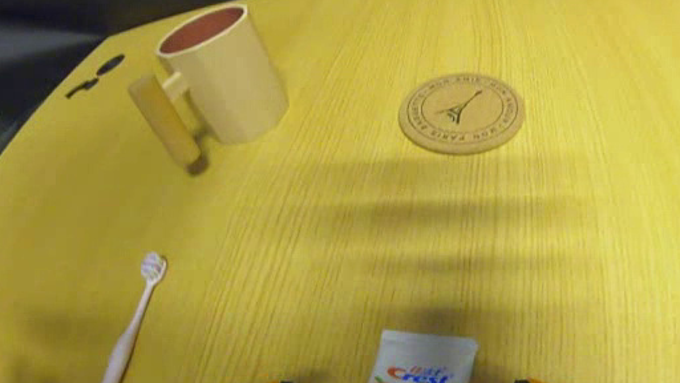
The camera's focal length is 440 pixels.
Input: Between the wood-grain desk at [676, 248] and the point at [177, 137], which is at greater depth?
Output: point at [177, 137]
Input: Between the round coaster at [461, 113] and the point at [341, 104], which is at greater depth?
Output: point at [341, 104]
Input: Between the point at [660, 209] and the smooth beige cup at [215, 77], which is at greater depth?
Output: smooth beige cup at [215, 77]
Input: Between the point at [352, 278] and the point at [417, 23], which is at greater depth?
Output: point at [417, 23]
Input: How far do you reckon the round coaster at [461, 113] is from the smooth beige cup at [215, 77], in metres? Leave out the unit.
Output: 0.182
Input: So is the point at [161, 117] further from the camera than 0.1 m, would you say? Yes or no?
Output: Yes.
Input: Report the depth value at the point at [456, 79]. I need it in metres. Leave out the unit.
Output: 0.324
